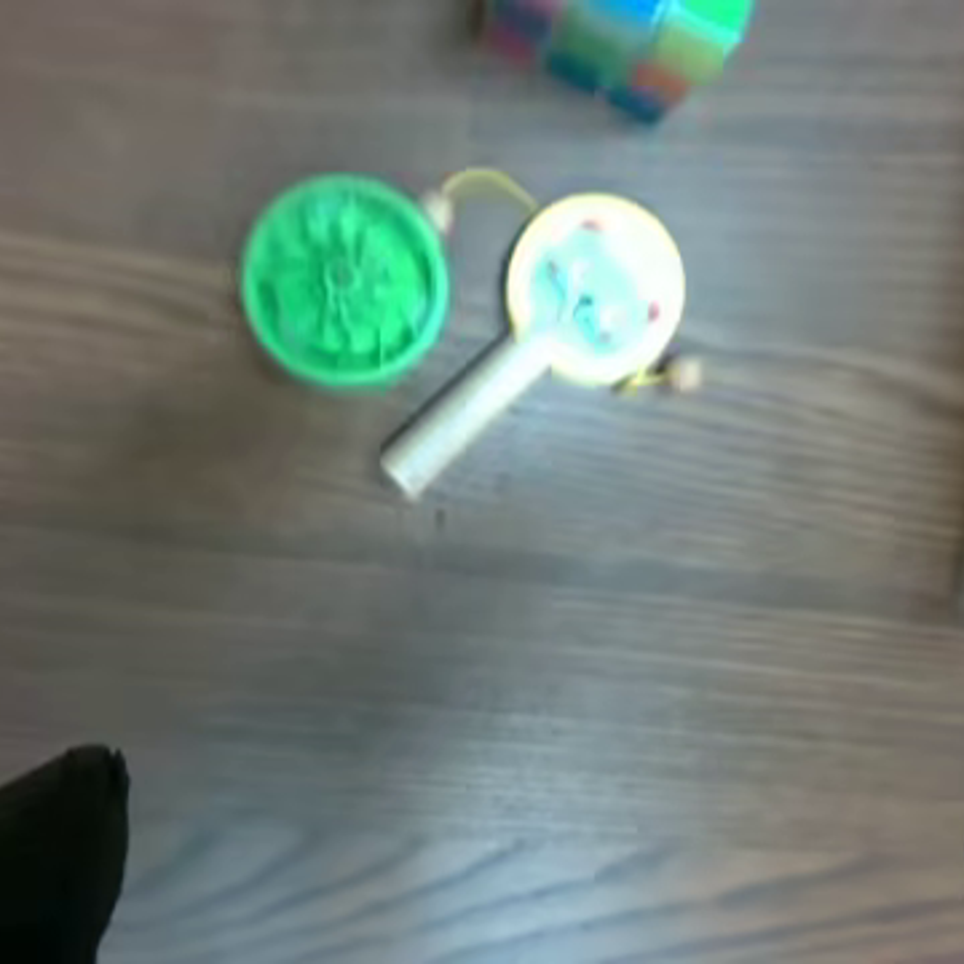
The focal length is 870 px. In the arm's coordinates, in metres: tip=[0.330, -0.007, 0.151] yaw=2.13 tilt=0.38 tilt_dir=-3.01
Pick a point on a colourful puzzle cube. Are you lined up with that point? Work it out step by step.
Colourful puzzle cube: pixel (633, 52)
Spot straight below the gripper: (462, 539)
Error right in the image ≈ 0.038 m
Error up in the image ≈ 0.123 m
Image right, in the arm's axes = (cos(yaw), sin(yaw)) = (cos(2.13), sin(2.13)) = (-0.531, 0.848)
Image up, in the arm's axes = (-sin(yaw), cos(yaw)) = (-0.848, -0.531)
Move = error right · image right + error up · image up = 0.038 · (-0.531, 0.848) + 0.123 · (-0.848, -0.531) = (-0.124, -0.033) m
Goal = tip + move = (0.330, -0.007) + (-0.124, -0.033) = (0.206, -0.040) m
Distance to move = √((-0.124)² + (-0.033)²) = 0.128 m
Lined up (within 0.02 m)? 0.128 ≥ 0.02, so no
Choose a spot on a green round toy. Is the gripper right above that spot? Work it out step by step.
Green round toy: pixel (346, 271)
Spot straight below the gripper: (462, 539)
Error right in the image ≈ -0.030 m
Error up in the image ≈ 0.073 m
Image right, in the arm's axes = (cos(yaw), sin(yaw)) = (cos(2.13), sin(2.13)) = (-0.531, 0.848)
Image up, in the arm's axes = (-sin(yaw), cos(yaw)) = (-0.848, -0.531)
Move = error right · image right + error up · image up = -0.030 · (-0.531, 0.848) + 0.073 · (-0.848, -0.531) = (-0.046, -0.064) m
Goal = tip + move = (0.330, -0.007) + (-0.046, -0.064) = (0.284, -0.071) m
Distance to move = √((-0.046)² + (-0.064)²) = 0.079 m
Lined up (within 0.02 m)? 0.079 ≥ 0.02, so no
